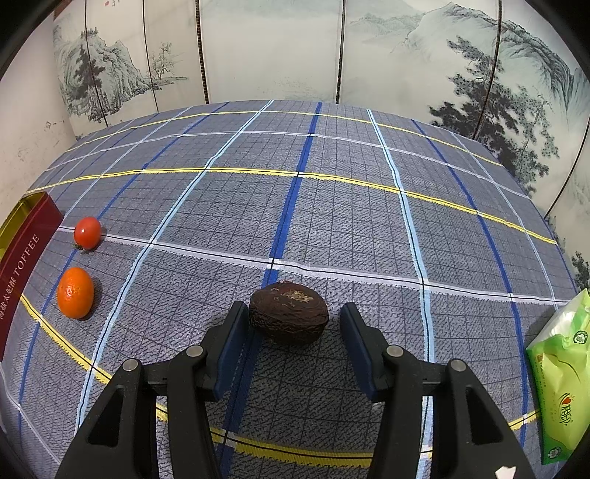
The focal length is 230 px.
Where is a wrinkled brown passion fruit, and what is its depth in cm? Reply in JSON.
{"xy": [289, 313], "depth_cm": 10.3}
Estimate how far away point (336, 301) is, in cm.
13.0
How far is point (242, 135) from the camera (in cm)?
28.4
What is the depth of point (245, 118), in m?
0.333
